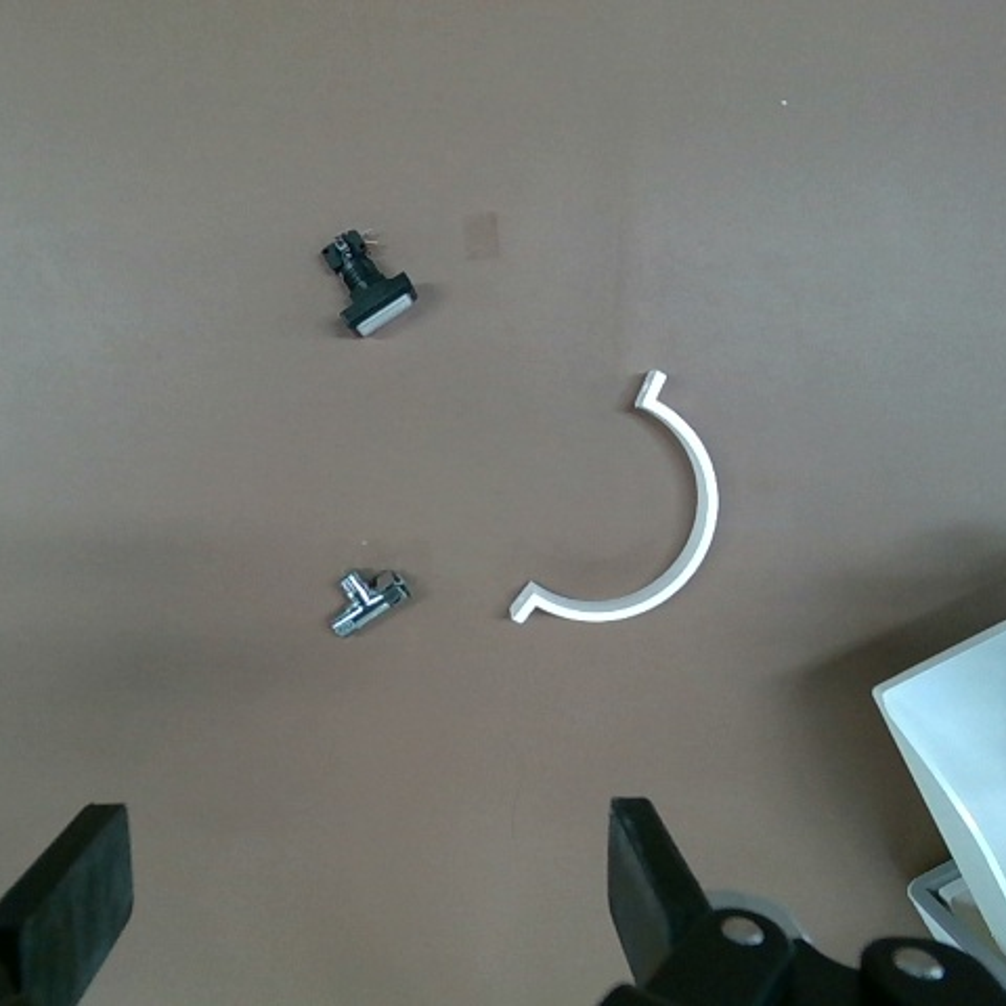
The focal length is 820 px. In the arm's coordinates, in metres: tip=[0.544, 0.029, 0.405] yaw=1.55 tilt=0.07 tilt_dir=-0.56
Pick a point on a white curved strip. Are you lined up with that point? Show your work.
White curved strip: at (659, 592)
Going straight down, the gripper lands at: (433, 513)
Error right in the picture ~ 0.155 m
Error up in the picture ~ -0.054 m
Picture right, in the arm's axes = (cos(yaw), sin(yaw)) = (cos(1.55), sin(1.55)) = (0.021, 1.000)
Picture up, in the arm's axes = (-sin(yaw), cos(yaw)) = (-1.000, 0.021)
Move = error right * picture right + error up * picture up = 0.155 * (0.021, 1.000) + (-0.054) * (-1.000, 0.021) = (0.057, 0.154) m
Goal = tip + move = (0.544, 0.029) + (0.057, 0.154) = (0.601, 0.183) m
Length of the move = sqrt(0.057**2 + 0.154**2) = 0.164 m
Lined up (within 0.02 m)? 0.164 >= 0.02, so no
